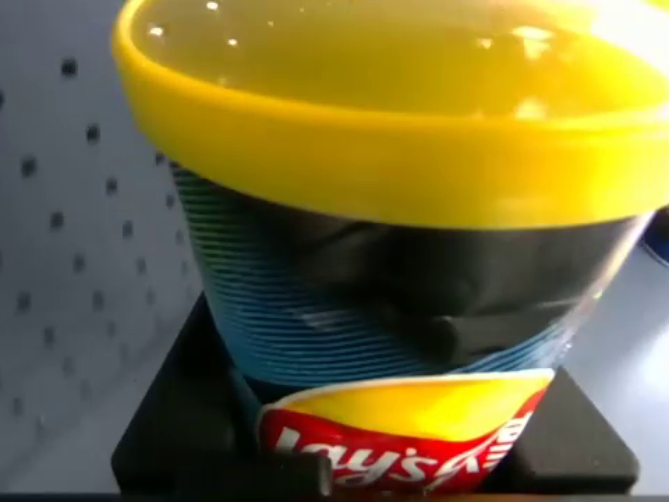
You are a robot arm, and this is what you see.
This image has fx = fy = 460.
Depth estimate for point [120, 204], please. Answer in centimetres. 18.2
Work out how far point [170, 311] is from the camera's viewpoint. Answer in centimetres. 24.0
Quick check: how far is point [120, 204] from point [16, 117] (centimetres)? 5.4
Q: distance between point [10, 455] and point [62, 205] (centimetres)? 11.4
